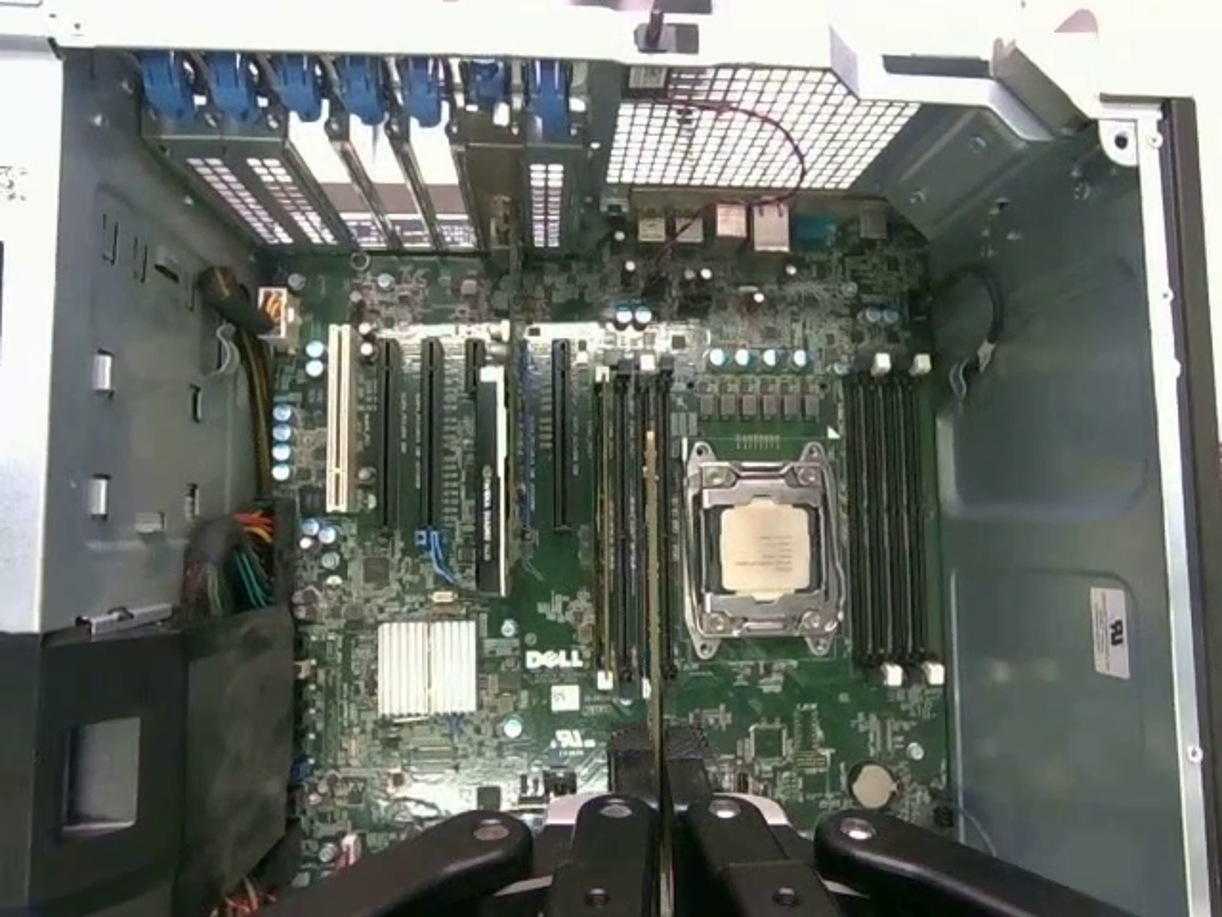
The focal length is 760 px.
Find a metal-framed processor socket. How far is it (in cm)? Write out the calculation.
Pixel: (764, 545)
Endpoints: (763, 461), (763, 635)
Size in pixels = 635 − 461 = 174 px
Actual size ≈ 8.3 cm
Distance = focal length × actual size / size in pixels = 760 × 8.3 / 174 = 36.3 cm
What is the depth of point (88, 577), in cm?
22.3
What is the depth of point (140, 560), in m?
0.251
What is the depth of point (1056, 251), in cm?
29.0
